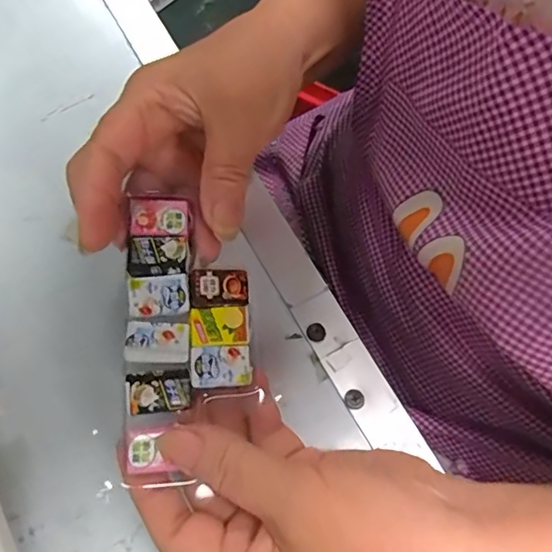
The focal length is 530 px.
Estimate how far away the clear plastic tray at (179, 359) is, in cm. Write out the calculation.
Edges: (185, 198), (179, 486)
Actual size ≈ 12.2 cm
Size in the image = √((185 − 179)² + (486 − 198)²) = 288 px
Distance from the camera = focal length × actual size ÷ size in the image = 530 × 12.2 ÷ 288 = 22.5 cm
